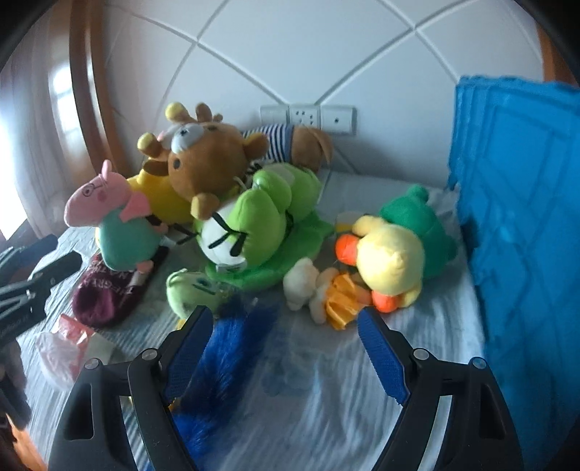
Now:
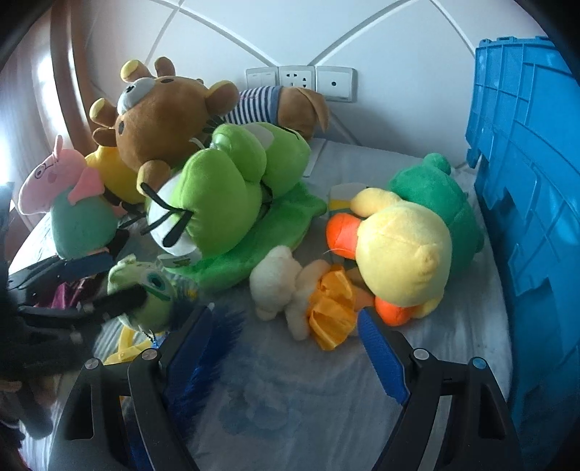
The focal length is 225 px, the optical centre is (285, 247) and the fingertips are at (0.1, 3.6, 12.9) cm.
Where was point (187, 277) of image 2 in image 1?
[229, 283]
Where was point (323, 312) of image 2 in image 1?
[336, 302]
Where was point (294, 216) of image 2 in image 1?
[311, 237]
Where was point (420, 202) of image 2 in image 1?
[400, 223]
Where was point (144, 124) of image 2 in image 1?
[199, 164]
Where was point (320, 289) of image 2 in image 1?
[333, 286]
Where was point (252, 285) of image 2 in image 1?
[285, 286]
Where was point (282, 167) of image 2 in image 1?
[301, 200]
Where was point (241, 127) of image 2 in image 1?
[272, 171]
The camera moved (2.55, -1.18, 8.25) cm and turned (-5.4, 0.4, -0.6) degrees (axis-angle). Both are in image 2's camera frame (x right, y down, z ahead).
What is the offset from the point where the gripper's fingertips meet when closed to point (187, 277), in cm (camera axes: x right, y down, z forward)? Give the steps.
Same point in image 1: (229, 283)
Lens distortion: too large to triangulate
Depth by eye ≈ 20.3 cm
Right of the camera ≈ -9.5 cm
Down from the camera ≈ 3.0 cm
Offset = (right, down, depth) − fingertips = (-9.5, 3.0, 20.3) − (0.1, 3.6, 12.9) = (-9.6, -0.6, 7.4) cm
Between the fingers? no
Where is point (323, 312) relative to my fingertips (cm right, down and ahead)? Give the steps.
Same point in image 1: (336, 302)
Lens distortion: small
Without the rotation = (336, 302) rotated by (5.4, -0.4, 0.6) degrees = (333, 280)
Disparity in y = 280 − 312 = -32 px
Pixels from centre = 280 − 247 = 33 px
Depth = (focal length × move down − pixels from centre × move ahead) / disparity = (225 × (-1.18) − 33 × 8.25) / (-32) = (-265.5 − 272.25) / (-32) = -537.75 / (-32) = 16.8 cm
Right of the camera ≈ 3.0 cm
Down from the camera ≈ 5.1 cm
Offset = (right, down, depth) − fingertips = (3.0, 5.1, 16.8) − (0.1, 3.6, 12.9) = (2.9, 1.5, 3.9) cm
Between the fingers? no
